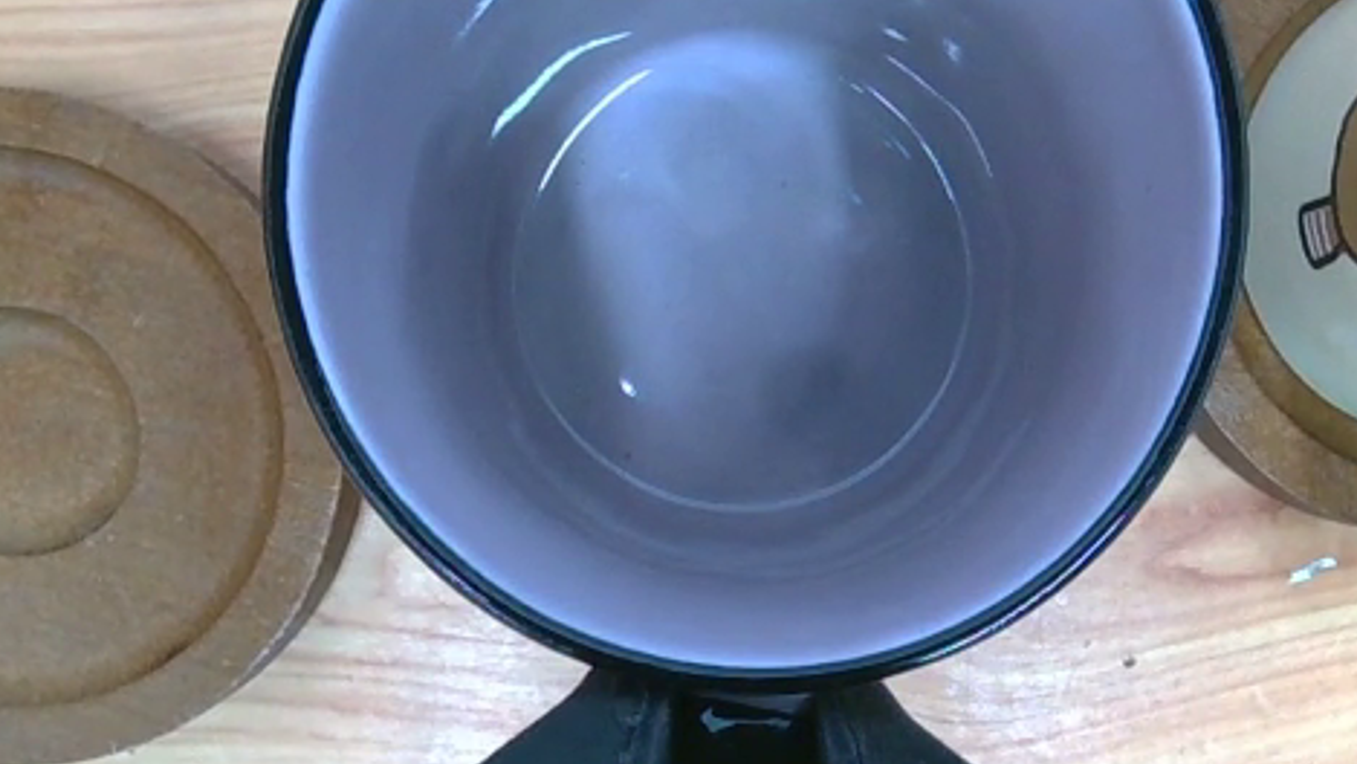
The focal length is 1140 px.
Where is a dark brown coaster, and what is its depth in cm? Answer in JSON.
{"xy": [82, 504], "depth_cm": 18.6}
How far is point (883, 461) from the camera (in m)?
0.144
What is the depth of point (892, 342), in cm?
14.4
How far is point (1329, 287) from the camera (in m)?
0.166
